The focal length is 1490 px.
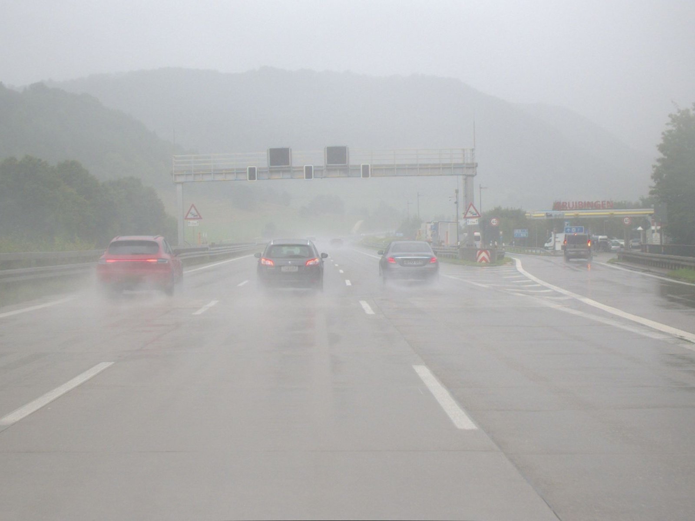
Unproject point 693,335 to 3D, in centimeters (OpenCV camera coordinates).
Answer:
(552, 119, 2385)

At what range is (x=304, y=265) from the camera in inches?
1494

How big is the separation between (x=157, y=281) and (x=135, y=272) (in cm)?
58

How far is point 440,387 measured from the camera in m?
16.0

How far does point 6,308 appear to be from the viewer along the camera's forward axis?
3285cm

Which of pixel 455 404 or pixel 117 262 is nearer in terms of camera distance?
pixel 455 404

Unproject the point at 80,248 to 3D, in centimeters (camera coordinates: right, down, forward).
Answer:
(-940, -41, 5223)

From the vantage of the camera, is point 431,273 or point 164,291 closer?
point 164,291

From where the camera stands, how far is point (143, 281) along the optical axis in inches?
1421

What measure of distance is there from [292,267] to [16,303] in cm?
741

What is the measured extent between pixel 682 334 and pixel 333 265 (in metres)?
15.5

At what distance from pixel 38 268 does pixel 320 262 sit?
7.90 meters

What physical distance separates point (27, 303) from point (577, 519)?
2813 cm

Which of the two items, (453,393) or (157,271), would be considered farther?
(157,271)

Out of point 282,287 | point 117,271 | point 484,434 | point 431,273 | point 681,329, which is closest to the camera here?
point 484,434

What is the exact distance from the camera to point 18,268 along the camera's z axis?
1528 inches

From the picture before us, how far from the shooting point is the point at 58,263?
43.3 m

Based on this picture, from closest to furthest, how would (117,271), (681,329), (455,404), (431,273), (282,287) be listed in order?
1. (455,404)
2. (681,329)
3. (117,271)
4. (282,287)
5. (431,273)

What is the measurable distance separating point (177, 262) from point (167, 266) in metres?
0.29

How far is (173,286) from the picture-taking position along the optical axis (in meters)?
36.3

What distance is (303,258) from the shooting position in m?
38.2

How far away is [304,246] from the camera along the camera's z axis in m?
38.4

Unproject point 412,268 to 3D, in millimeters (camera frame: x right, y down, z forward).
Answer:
(2058, 261, 47410)
